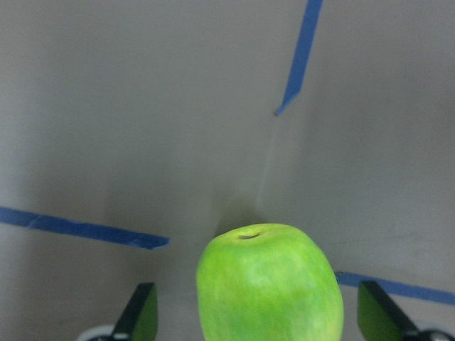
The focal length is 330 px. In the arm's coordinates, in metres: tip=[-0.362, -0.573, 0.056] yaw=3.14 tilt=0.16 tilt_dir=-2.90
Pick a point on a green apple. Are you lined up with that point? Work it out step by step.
Green apple: at (270, 284)
Where the gripper would land: (255, 289)
Error right in the image ≈ 0.008 m
Error up in the image ≈ 0.003 m
Image right, in the arm's axes = (cos(yaw), sin(yaw)) = (cos(3.14), sin(3.14)) = (-1.000, 0.002)
Image up, in the arm's axes = (-sin(yaw), cos(yaw)) = (-0.002, -1.000)
Move = error right × image right + error up × image up = 0.008 × (-1.000, 0.002) + 0.003 × (-0.002, -1.000) = (-0.008, -0.003) m
Goal = tip + move = (-0.362, -0.573) + (-0.008, -0.003) = (-0.370, -0.576) m
Distance to move = √((-0.008)² + (-0.003)²) = 0.009 m
Lined up (within 0.02 m)? 0.009 < 0.02, so yes
